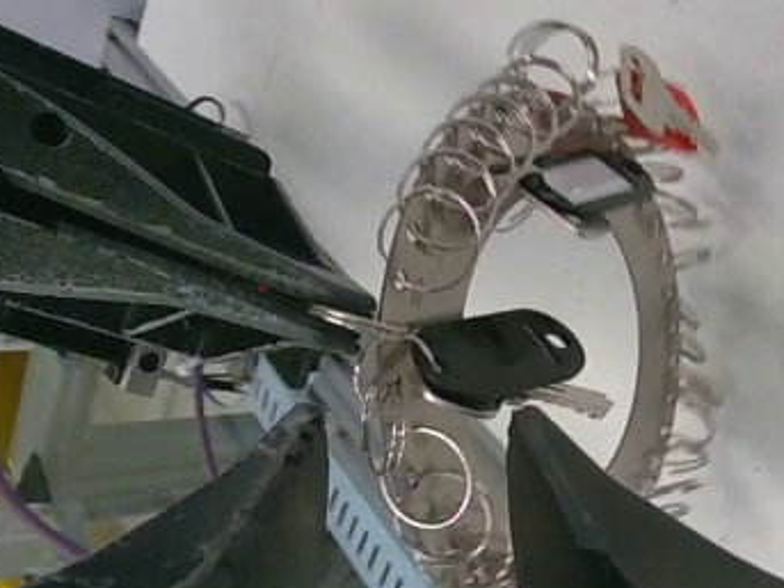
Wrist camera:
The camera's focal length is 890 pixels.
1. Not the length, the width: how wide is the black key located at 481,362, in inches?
0.8
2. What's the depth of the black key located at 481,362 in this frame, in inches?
7.5
